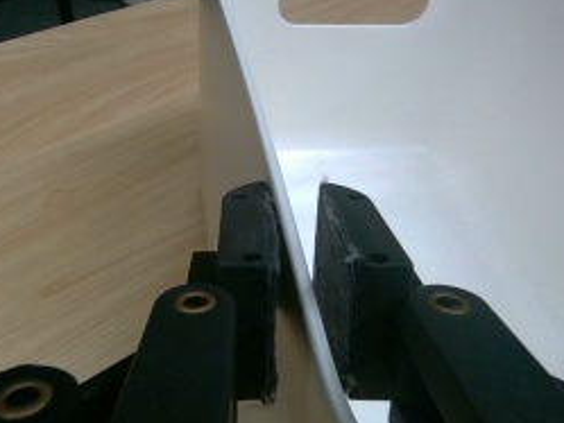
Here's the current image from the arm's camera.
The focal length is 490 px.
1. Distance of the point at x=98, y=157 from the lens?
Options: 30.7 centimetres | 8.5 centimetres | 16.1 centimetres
30.7 centimetres
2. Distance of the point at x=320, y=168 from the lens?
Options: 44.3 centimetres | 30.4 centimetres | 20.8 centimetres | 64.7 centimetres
30.4 centimetres
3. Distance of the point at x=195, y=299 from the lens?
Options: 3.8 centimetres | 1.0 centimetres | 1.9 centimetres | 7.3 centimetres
7.3 centimetres
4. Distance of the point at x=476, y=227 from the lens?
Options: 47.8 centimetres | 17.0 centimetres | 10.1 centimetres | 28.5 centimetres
28.5 centimetres
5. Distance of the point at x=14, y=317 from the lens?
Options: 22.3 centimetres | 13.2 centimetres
22.3 centimetres
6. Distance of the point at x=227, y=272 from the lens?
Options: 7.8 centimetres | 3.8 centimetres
7.8 centimetres
